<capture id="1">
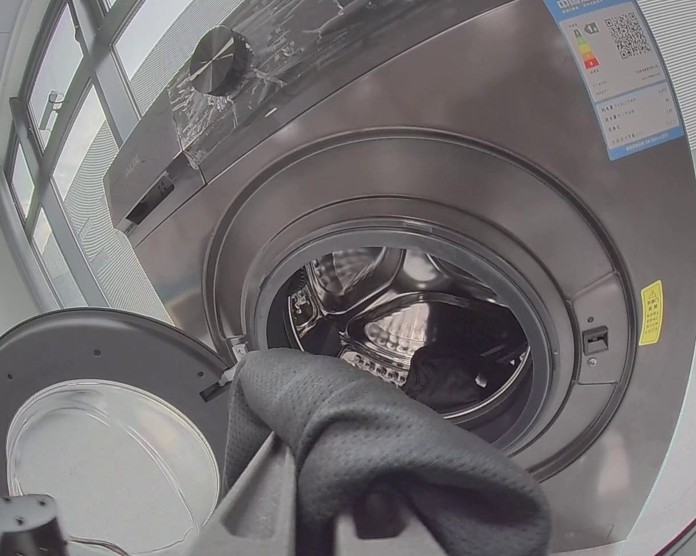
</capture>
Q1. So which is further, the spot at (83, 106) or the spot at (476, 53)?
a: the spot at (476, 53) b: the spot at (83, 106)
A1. b: the spot at (83, 106)

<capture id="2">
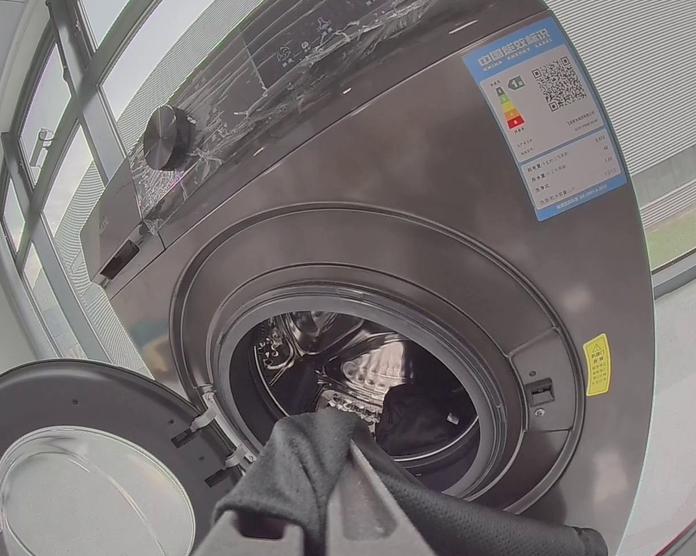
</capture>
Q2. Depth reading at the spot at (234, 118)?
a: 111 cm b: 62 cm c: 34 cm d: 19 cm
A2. d: 19 cm

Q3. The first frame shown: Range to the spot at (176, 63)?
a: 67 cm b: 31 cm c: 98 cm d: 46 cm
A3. c: 98 cm

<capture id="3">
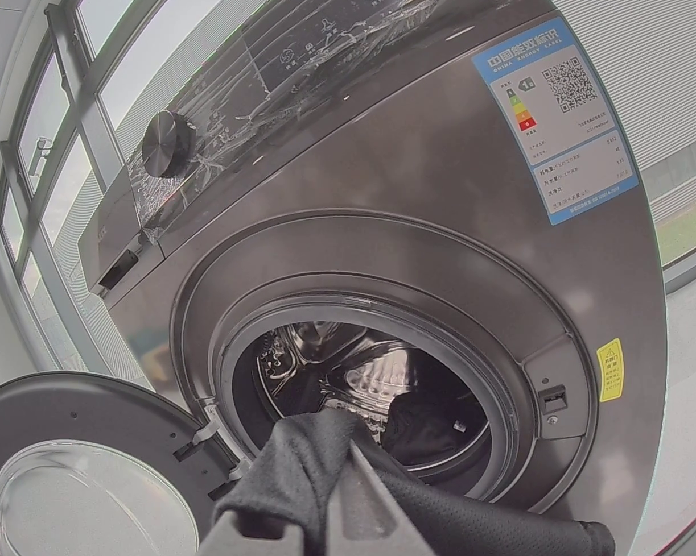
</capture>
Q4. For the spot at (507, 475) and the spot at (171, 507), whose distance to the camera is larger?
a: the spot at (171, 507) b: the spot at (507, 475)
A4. a: the spot at (171, 507)

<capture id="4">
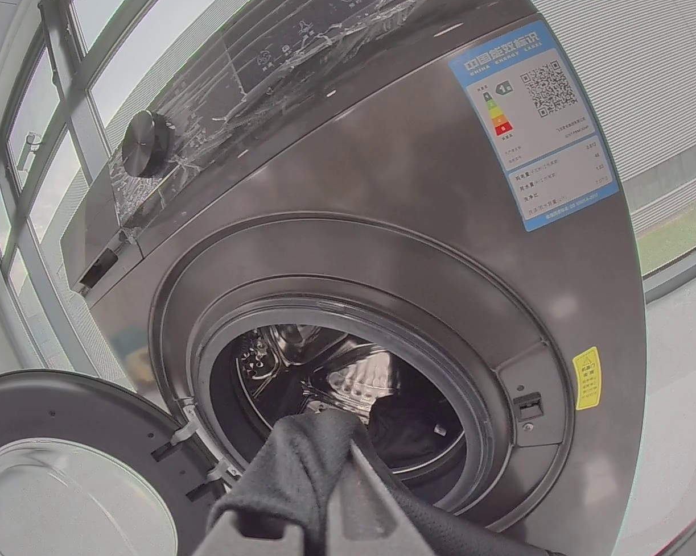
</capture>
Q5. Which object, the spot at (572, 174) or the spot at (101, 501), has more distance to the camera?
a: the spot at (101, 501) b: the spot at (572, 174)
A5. a: the spot at (101, 501)

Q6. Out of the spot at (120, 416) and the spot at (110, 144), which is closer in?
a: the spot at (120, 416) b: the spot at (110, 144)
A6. a: the spot at (120, 416)

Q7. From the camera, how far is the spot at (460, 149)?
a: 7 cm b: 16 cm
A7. b: 16 cm

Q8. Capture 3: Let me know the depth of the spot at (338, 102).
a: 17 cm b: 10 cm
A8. a: 17 cm

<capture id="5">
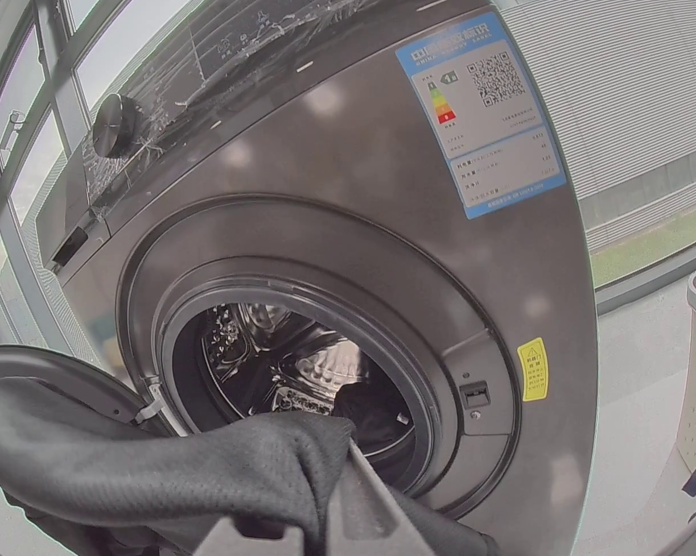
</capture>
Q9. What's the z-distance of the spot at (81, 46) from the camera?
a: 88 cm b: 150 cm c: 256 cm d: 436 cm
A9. a: 88 cm

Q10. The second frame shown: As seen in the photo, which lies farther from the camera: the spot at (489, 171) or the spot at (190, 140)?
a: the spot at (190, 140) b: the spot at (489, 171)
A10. a: the spot at (190, 140)

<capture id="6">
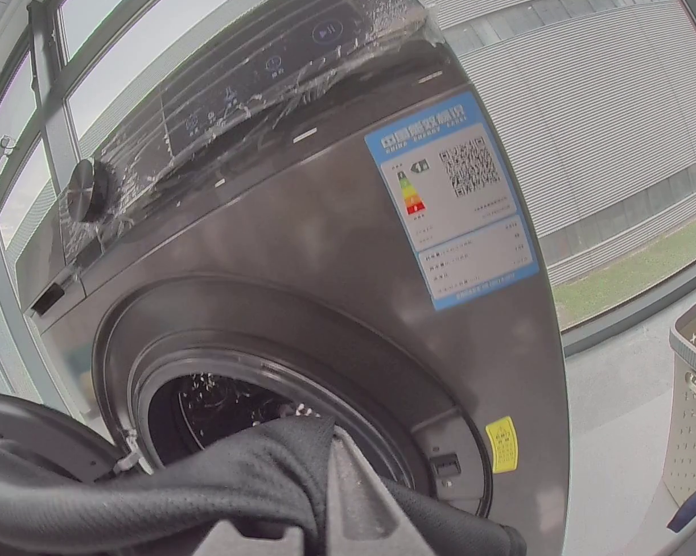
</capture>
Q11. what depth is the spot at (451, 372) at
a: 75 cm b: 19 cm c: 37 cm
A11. b: 19 cm

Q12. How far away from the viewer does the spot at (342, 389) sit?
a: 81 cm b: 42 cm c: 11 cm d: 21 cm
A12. d: 21 cm

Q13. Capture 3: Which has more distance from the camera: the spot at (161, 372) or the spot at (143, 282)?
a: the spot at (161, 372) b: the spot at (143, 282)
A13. a: the spot at (161, 372)

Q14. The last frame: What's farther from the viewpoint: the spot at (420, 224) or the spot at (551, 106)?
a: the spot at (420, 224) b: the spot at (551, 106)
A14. b: the spot at (551, 106)

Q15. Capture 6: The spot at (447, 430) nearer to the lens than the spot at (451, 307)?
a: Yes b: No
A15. b: No

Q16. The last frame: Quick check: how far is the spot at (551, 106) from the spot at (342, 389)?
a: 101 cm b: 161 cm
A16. a: 101 cm

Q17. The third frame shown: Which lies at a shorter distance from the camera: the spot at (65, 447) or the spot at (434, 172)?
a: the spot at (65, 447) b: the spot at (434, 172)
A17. b: the spot at (434, 172)

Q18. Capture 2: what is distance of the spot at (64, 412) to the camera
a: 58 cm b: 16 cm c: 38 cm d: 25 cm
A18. d: 25 cm

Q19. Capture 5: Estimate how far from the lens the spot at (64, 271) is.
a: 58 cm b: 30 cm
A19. b: 30 cm

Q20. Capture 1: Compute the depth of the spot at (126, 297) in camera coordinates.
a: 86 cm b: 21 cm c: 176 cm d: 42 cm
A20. c: 176 cm

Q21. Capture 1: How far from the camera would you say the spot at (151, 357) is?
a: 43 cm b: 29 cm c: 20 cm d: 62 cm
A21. b: 29 cm

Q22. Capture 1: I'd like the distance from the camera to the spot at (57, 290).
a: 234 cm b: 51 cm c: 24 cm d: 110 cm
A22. a: 234 cm

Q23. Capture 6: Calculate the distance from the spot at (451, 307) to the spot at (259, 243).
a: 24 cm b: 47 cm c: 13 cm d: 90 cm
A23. c: 13 cm

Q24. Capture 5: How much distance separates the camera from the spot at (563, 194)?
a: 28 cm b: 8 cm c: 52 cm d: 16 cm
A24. d: 16 cm

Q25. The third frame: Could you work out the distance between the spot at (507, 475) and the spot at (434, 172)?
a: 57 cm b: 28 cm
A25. b: 28 cm

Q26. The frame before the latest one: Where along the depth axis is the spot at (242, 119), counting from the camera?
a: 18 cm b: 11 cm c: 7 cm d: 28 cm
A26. a: 18 cm

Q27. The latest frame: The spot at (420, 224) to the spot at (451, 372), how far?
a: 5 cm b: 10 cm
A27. b: 10 cm

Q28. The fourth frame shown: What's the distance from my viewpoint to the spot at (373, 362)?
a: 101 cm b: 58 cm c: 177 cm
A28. b: 58 cm

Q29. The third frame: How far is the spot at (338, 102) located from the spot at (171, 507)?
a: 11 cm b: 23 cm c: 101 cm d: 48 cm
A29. d: 48 cm

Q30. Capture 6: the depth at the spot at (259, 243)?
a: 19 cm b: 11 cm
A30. a: 19 cm

